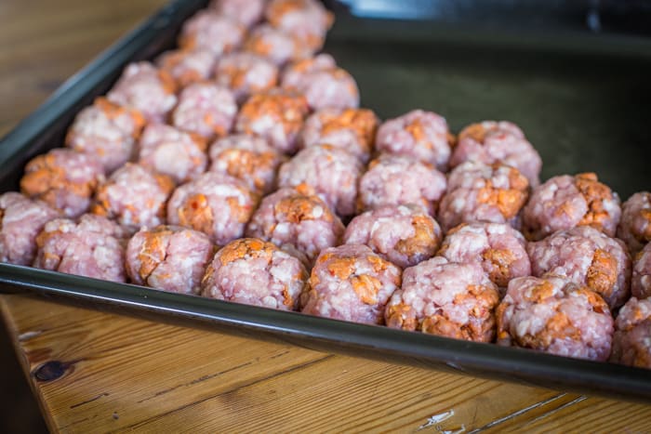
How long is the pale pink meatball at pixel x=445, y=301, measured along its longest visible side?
3.6 centimeters.

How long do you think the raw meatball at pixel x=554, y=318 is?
3.9 centimeters.

